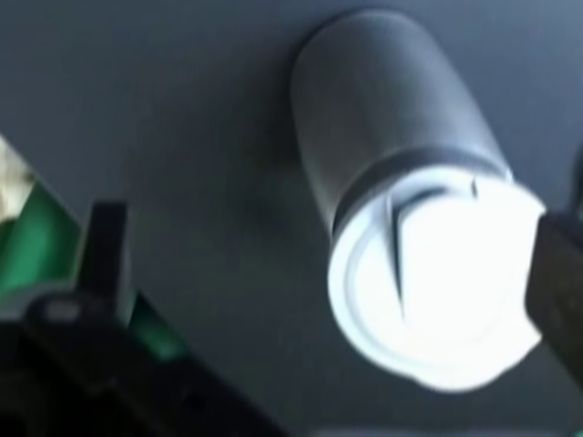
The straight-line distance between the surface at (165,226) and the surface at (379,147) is 0.266 m.
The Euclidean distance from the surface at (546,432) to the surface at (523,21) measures 0.316 m.
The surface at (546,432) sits 0.685 m from the camera.
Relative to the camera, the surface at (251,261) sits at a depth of 0.607 m.
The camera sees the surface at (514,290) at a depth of 0.336 m.
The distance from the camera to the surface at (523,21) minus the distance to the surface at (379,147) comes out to 0.174 m.
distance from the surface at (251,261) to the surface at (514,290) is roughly 0.292 m
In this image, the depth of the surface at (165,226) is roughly 0.593 m.
